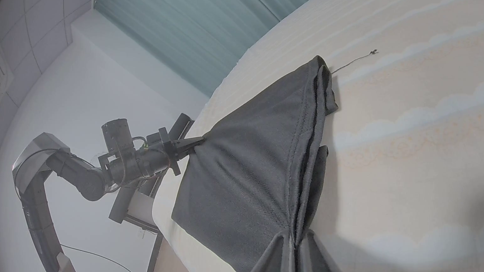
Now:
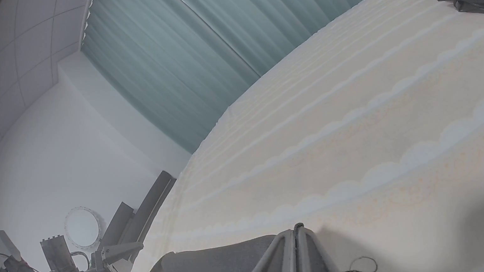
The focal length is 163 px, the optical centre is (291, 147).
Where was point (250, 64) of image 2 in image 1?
[271, 9]
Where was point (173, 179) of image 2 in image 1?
[191, 120]
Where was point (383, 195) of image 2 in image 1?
[352, 48]
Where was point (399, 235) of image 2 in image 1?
[356, 56]
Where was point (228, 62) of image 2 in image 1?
[248, 6]
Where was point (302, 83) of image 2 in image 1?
[319, 18]
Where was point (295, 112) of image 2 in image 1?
[313, 34]
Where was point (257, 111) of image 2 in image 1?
[281, 41]
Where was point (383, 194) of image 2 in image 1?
[352, 48]
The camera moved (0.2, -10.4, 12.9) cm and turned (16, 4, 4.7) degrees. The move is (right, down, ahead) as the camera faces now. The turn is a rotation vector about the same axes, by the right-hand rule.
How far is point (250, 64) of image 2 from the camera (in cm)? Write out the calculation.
In image 1: (271, 9)
Lens distortion: too large to triangulate
Estimated depth ≈ 136.8 cm
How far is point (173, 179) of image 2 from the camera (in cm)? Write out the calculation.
In image 1: (191, 120)
Lens distortion: too large to triangulate
Estimated depth ≈ 185.5 cm
